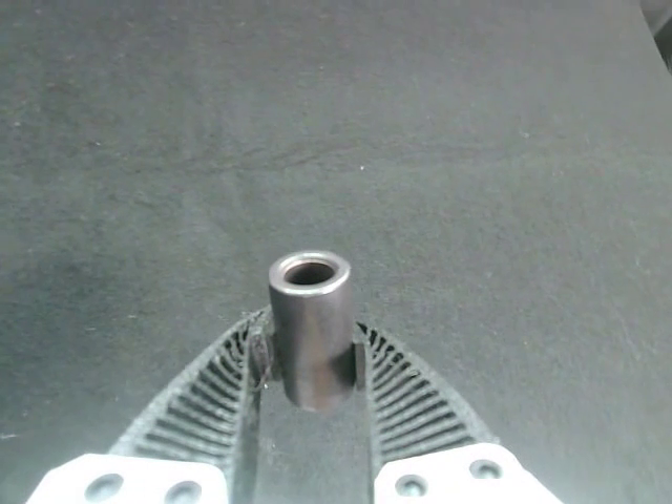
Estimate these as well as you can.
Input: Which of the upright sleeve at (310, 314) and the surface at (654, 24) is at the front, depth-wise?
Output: The upright sleeve at (310, 314)
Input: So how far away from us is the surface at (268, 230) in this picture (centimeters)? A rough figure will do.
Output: 24 centimeters
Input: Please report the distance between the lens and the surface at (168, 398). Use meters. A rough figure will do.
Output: 0.09 meters
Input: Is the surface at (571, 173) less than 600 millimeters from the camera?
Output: Yes
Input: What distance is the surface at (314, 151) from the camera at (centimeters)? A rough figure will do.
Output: 26 centimeters
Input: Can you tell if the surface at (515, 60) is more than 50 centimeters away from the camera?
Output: No
